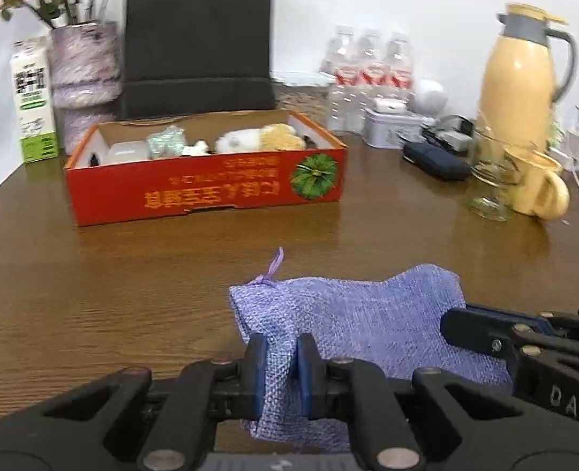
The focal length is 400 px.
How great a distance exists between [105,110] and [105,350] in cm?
51.0

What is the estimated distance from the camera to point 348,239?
0.416 m

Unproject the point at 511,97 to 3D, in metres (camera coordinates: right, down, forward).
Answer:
(0.361, -0.225, 0.550)

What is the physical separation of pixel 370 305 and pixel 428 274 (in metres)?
0.037

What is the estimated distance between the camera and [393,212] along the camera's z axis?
1.569ft

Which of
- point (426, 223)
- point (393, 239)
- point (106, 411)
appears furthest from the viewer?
point (426, 223)

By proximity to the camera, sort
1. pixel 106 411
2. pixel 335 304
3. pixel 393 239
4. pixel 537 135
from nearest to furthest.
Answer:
pixel 106 411, pixel 335 304, pixel 393 239, pixel 537 135

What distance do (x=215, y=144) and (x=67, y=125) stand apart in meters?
0.281

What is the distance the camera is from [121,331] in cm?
27.9

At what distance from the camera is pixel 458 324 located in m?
0.181

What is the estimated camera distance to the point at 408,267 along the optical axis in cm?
37.4

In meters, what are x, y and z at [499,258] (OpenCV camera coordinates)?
(0.231, 0.024, 0.396)

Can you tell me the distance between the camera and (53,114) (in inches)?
24.08

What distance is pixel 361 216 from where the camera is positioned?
466 millimetres

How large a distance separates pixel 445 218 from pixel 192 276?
313 millimetres

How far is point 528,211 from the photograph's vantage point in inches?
19.51

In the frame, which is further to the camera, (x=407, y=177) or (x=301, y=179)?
(x=407, y=177)

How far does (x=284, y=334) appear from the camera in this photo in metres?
0.158

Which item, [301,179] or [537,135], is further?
[537,135]

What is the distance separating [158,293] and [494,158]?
17.48 inches

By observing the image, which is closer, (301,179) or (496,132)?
(301,179)

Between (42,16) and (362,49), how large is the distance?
603mm

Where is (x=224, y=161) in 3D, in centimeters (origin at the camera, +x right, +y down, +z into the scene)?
(-7.1, -8.1, 42.5)
